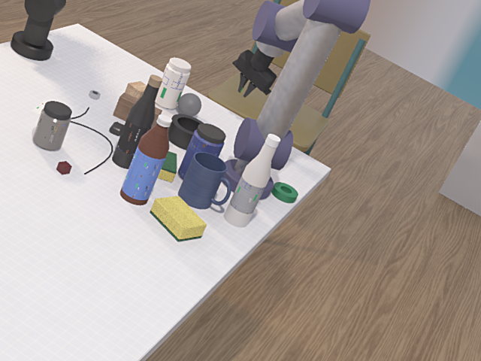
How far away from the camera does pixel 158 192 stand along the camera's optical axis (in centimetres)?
202.0

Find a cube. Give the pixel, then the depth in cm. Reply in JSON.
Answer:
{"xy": [64, 168], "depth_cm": 191.0}

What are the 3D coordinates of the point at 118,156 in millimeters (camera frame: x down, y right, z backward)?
(-55, -286, -2043)

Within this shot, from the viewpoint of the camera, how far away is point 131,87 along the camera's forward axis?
7.674 ft

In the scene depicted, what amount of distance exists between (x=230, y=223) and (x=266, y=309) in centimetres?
114.5

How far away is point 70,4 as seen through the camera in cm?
488.8

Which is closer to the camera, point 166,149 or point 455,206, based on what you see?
point 166,149

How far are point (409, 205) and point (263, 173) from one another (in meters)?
2.542

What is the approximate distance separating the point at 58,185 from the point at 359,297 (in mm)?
1830

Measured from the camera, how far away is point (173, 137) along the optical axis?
2.255m

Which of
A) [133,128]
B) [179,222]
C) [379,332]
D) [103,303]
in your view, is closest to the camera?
[103,303]

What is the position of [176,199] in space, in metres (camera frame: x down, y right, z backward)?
(0.043, -0.143, -1.944)

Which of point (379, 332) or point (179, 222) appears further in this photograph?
point (379, 332)

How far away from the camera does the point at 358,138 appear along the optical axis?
489.1cm

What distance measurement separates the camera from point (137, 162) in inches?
74.48

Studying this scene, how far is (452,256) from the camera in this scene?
407.3 cm

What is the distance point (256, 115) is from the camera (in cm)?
334.9

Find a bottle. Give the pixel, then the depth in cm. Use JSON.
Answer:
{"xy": [137, 123], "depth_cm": 199.7}

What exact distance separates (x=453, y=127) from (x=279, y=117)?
12.724 feet
